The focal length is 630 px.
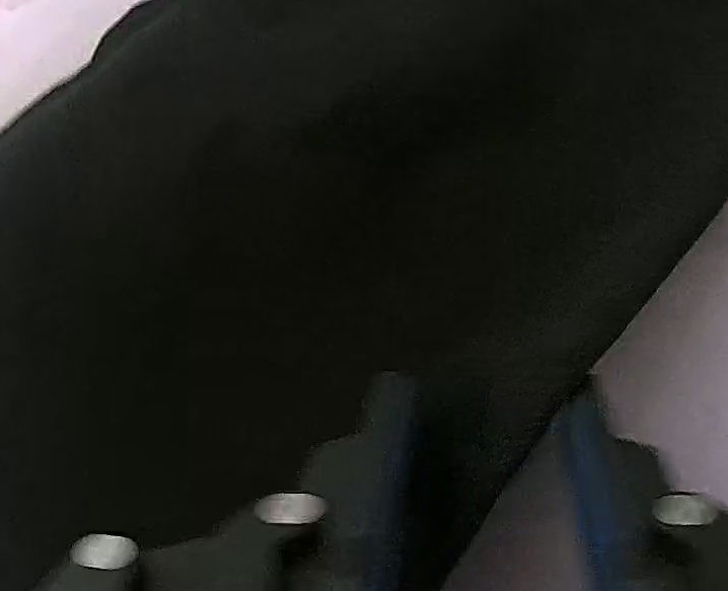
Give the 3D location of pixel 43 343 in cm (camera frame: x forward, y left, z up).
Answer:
(14.2, 8.1, -1.3)

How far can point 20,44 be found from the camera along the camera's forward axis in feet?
0.750

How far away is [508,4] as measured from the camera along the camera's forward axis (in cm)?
17.5

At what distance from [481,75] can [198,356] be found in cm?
10.5

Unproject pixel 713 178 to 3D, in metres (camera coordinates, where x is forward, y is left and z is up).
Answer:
(0.147, -0.093, 0.030)

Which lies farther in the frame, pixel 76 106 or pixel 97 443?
pixel 76 106

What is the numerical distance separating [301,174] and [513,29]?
0.078 metres

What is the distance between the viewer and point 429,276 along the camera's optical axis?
0.143m

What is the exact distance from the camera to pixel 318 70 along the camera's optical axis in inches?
6.61

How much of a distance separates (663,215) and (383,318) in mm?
74

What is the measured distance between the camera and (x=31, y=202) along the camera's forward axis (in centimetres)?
15.8

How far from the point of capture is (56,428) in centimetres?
13.4

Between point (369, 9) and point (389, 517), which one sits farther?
point (369, 9)

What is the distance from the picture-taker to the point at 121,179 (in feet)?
0.520

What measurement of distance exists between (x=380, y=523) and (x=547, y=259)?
3.32 inches

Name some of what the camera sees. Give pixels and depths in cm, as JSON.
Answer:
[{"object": "black pants", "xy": [315, 192], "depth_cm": 15.3}]

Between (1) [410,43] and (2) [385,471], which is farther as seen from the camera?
(1) [410,43]

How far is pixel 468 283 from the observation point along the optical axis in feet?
0.463
